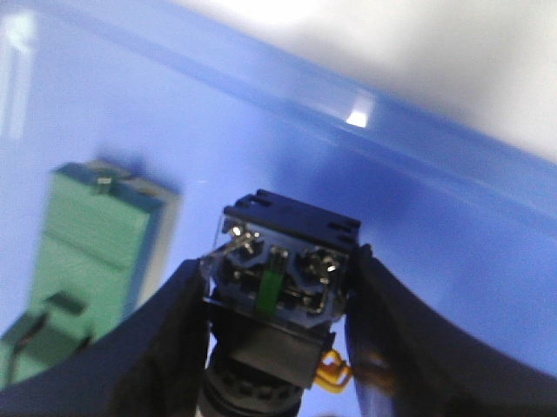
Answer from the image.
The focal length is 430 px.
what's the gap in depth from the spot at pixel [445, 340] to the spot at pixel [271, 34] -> It's 89mm deeper.
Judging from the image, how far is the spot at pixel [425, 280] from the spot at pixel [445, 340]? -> It comes to 99mm.
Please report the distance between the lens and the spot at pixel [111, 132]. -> 192mm or so.
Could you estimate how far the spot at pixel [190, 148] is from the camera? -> Estimated at 183mm.
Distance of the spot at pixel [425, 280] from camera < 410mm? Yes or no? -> yes
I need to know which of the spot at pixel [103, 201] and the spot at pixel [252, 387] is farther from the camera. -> the spot at pixel [103, 201]
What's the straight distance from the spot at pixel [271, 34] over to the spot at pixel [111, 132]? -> Estimated: 84mm.
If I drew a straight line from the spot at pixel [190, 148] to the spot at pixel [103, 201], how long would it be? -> About 41mm apart.
